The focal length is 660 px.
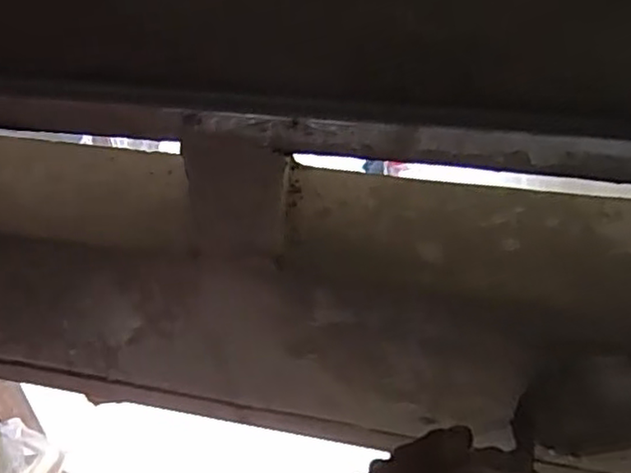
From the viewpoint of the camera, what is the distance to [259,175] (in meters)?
0.382

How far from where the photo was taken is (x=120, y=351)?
56.6cm

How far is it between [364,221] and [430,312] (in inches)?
2.95

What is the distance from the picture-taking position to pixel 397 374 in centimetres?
53.8

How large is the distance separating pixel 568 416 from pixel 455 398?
3.43 inches

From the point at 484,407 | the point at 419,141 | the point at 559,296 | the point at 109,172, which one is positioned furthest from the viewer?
the point at 484,407

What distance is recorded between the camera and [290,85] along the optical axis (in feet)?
1.122

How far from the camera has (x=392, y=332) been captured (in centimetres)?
48.8

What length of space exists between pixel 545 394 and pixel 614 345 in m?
0.053

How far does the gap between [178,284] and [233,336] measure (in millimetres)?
65

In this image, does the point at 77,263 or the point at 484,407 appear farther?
the point at 484,407

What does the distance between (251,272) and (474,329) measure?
15.3 centimetres

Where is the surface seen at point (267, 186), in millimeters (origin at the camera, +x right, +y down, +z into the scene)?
(-30, -30, 391)

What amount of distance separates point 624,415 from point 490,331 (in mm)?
94

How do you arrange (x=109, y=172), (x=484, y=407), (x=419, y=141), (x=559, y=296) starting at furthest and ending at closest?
(x=484, y=407) > (x=109, y=172) > (x=559, y=296) > (x=419, y=141)

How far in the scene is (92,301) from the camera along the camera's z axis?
1.668 feet

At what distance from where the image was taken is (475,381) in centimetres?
52.8

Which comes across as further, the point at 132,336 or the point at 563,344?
the point at 132,336

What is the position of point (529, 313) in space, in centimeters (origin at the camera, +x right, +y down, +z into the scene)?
(13.1, 4.8, 46.6)

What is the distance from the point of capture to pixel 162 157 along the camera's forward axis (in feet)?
1.700

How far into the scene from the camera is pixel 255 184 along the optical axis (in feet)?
1.285

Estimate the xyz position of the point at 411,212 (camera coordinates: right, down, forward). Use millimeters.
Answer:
(65, -19, 498)

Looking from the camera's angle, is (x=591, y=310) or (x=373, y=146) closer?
(x=373, y=146)
